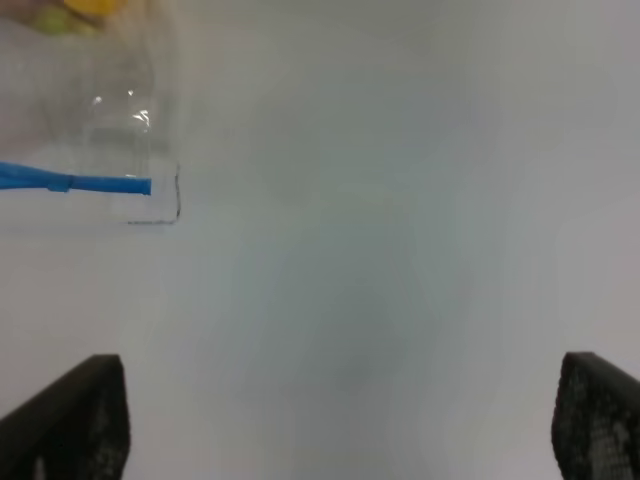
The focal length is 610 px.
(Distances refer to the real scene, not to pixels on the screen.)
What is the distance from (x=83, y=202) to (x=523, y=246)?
296 mm

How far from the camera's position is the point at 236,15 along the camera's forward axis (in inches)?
17.60

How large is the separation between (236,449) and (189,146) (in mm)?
204

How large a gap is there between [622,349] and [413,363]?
126mm

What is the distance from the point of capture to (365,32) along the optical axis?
43.8 centimetres

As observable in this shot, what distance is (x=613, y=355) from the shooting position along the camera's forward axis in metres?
0.373

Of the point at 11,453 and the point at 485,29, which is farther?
the point at 485,29

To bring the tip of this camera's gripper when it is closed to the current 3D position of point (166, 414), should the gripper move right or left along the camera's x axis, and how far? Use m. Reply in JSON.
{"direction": "left", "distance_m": 0.100}

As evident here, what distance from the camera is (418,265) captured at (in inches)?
15.52

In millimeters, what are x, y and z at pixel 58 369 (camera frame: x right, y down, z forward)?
(-169, 83, 395)

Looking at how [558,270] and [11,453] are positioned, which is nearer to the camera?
[11,453]

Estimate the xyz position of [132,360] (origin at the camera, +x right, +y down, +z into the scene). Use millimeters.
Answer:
(-121, 77, 392)

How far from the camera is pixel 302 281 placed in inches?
15.63

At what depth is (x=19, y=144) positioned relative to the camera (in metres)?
0.435

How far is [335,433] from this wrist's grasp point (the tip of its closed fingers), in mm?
268

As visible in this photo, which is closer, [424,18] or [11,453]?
[11,453]

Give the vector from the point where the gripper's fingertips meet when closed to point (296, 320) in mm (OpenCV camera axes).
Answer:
(-19, 21, 271)

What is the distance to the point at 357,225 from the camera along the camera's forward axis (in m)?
0.404

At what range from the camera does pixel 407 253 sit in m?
0.396

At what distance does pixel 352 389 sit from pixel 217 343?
9.1 cm

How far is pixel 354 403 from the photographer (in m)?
0.377

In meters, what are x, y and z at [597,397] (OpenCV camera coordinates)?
(0.048, 0.027, 0.106)

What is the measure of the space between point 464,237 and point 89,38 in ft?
1.002

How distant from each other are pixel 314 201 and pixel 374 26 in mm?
137

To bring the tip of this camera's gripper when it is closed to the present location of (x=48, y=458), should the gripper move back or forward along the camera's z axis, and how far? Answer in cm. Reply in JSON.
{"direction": "back", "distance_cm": 2.6}
